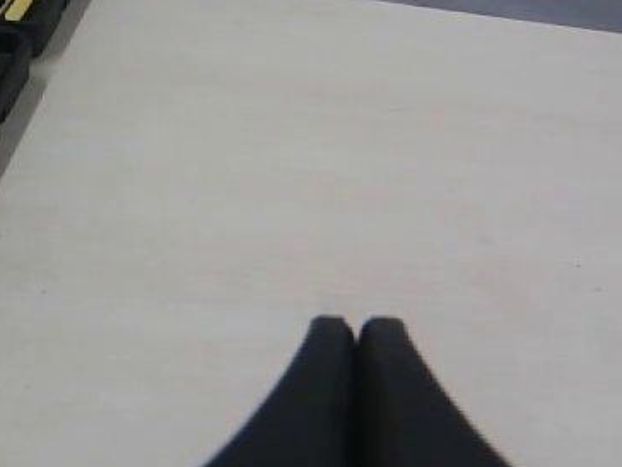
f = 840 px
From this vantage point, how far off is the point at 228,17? 62.1 cm
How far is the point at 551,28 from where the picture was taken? 68.3 cm
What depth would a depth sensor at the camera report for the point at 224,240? 41.7 cm
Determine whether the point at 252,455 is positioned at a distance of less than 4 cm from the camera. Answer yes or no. no
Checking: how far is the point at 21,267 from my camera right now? 38.5 cm
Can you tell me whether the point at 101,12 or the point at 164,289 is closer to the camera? the point at 164,289
